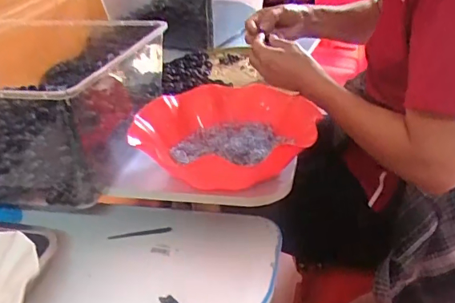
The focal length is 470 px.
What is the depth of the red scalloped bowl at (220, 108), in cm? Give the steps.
Edge pixels: (127, 136), (318, 136)
Actual size: about 24.1 cm
Size in pixels = 318 - 127 = 191 px
Depth = focal length * actual size / size in pixels = 470 * 24.1 / 191 = 59.3 cm
